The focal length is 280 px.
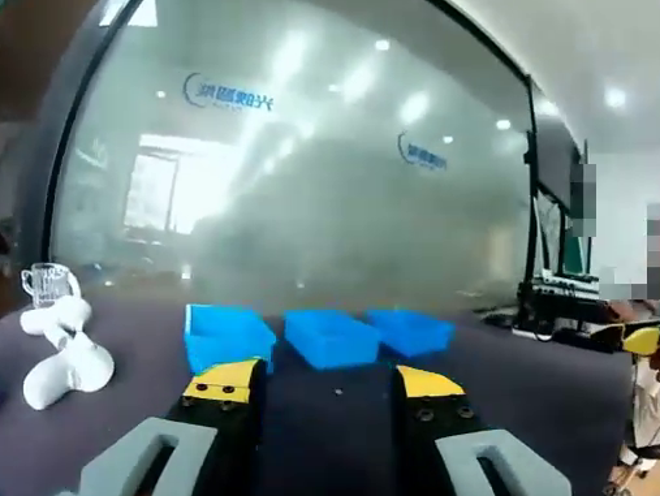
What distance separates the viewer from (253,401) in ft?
0.265

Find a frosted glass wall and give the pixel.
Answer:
(300, 180)

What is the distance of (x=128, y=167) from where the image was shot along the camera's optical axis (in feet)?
1.580

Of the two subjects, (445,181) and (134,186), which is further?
(445,181)

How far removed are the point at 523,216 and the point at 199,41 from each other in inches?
64.64

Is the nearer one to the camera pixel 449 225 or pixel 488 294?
pixel 449 225

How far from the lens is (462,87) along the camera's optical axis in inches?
38.36

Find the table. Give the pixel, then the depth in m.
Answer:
(337, 465), 0.173 m

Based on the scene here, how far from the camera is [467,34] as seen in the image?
1.028 metres

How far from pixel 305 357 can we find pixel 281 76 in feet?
2.193

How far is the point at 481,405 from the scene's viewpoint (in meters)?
0.265

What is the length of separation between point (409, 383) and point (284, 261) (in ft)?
1.944

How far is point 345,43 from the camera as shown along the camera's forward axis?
0.701 m

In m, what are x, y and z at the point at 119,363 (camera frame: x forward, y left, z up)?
(0.250, 0.267, -0.146)

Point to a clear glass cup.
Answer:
[47,284]

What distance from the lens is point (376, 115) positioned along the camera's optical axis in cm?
76.7

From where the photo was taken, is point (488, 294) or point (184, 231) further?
point (488, 294)

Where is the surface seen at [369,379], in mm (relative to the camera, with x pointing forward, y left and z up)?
(349, -54, -182)

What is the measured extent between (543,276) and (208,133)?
0.966 metres

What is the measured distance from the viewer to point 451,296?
96.6cm
